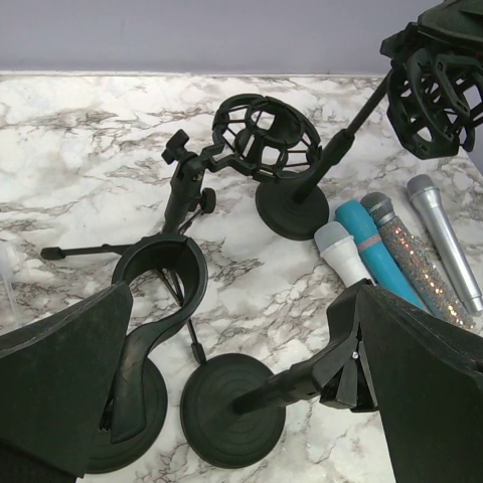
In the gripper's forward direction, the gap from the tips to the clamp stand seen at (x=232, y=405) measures 0.047m.
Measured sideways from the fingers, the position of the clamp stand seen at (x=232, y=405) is 0.024m left.
